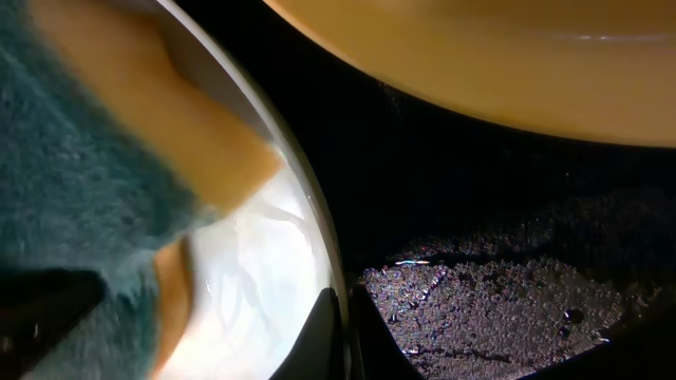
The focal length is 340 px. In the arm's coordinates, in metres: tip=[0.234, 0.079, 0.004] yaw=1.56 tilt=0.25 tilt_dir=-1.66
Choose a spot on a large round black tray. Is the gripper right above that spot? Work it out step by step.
Large round black tray: pixel (507, 306)
Going straight down, the gripper lands at: (348, 275)
Gap right in the image ~ 0.047 m
Gap up in the image ~ 0.000 m
Image right, in the arm's axes = (cos(yaw), sin(yaw)) = (cos(1.56), sin(1.56)) = (0.011, 1.000)
Image up, in the arm's axes = (-sin(yaw), cos(yaw)) = (-1.000, 0.011)
Move = gap right * image right + gap up * image up = 0.047 * (0.011, 1.000) + 0.000 * (-1.000, 0.011) = (0.001, 0.047) m
Target = tip + move = (0.234, 0.079) + (0.001, 0.047) = (0.235, 0.126) m
Distance to move = sqrt(0.001**2 + 0.047**2) = 0.047 m
Lined up (within 0.02 m)? 0.047 >= 0.02, so no
